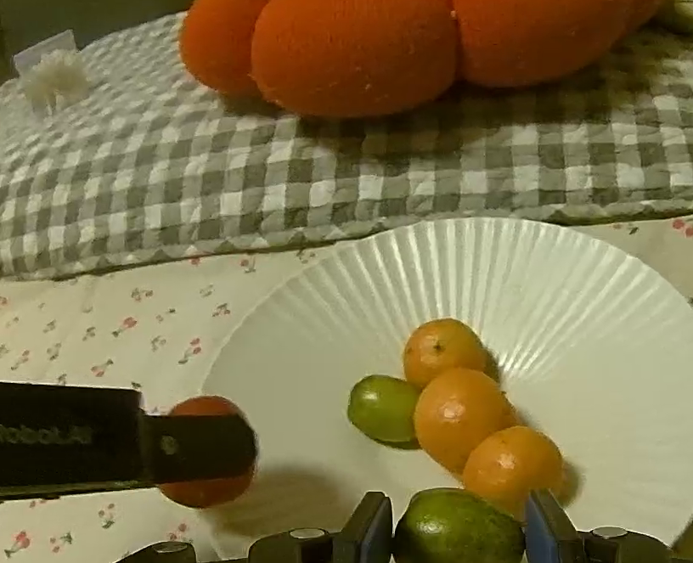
[request] Please tell me the depth of point (521,64) as seen from the camera. Give it in cm. A rough figure will do. Write numbers in words.
[reply] Thirty-four centimetres
[request] Which one is less deep in the scene, the oranges near (460,415) or the green lime near (460,540)?
[reply] The green lime
[request] Measure the straight-line distance from the white plate near (629,309) to point (530,104). Give it in cm. A rough figure will do. Write numbers in words.
[reply] Eighteen centimetres
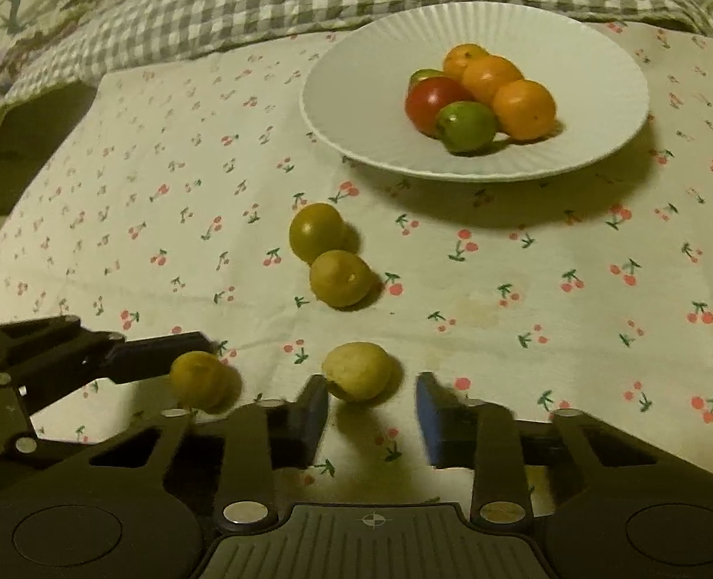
[request] Please tell me the depth of the paler yellow round fruit near (359,371) as seen from the camera. Give it in cm. A rough figure will do. Write numbers in words.
[reply] Seventeen centimetres
[request] Which one is less deep in the scene, point (630,191) or point (463,7)?
[reply] Point (630,191)
[request] Measure the straight-line distance from point (72,171) to the paler yellow round fruit near (359,371). Give it in cm. A rough figure will do. Write numbers in words.
[reply] Thirty-eight centimetres
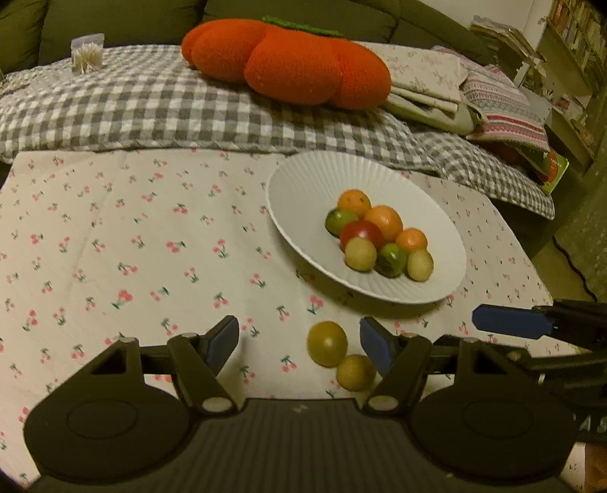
[request] Please tell me the depth of the orange pumpkin cushion near (288,61) as seen from the camera. Give it in cm. A rough figure will do. Write numbers in words.
[reply] Twenty-nine centimetres
[request] Which one is less deep in the scene, the white ribbed plate near (304,182) or point (191,267)?
[reply] Point (191,267)
[request] Measure the straight-line distance from the orange pumpkin cushion near (288,61) to the white ribbed plate near (304,182). Give it in cm. A rough figure will do. Write numbers in words.
[reply] Seventeen centimetres
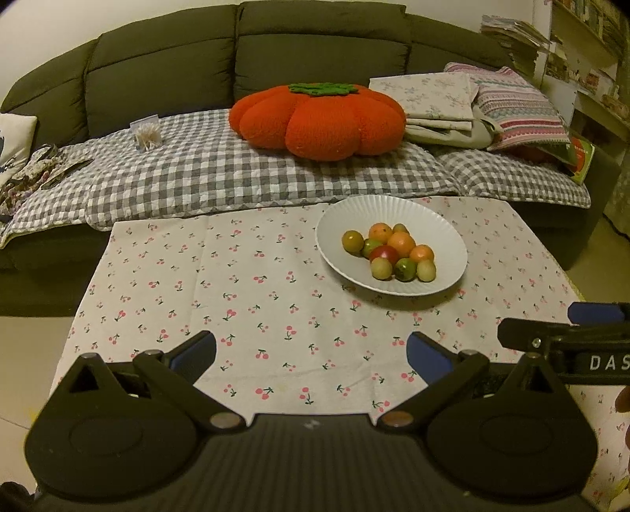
[request] Please tell me the depth of the orange pumpkin cushion near (319,114) as seen from the camera. Give it in cm. A rough figure will do. Write numbers in words.
[reply] Forty-five centimetres
[request] Which one is less deep in the scene, the striped pillow near (516,106) or the white ribbed plate near (453,244)?
[reply] The white ribbed plate
[request] Measure the straight-line distance from the grey checked blanket near (205,173) to the orange pumpkin cushion near (319,114). Give it in cm. A rough figure will do. Write numbers in words.
[reply] Twenty-two centimetres
